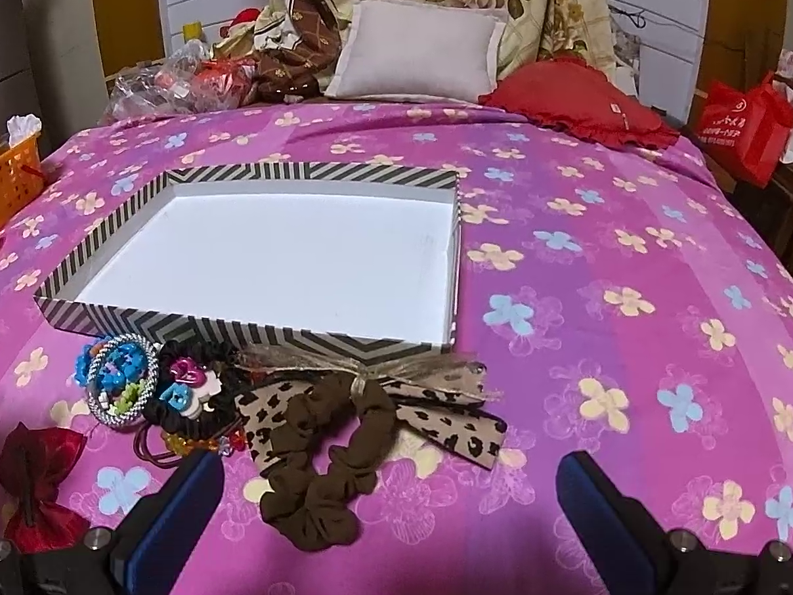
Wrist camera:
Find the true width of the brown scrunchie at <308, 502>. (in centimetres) The brown scrunchie at <308, 502>: about 5.3cm.
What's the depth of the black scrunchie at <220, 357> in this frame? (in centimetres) The camera is 21.8cm from the black scrunchie at <220, 357>.
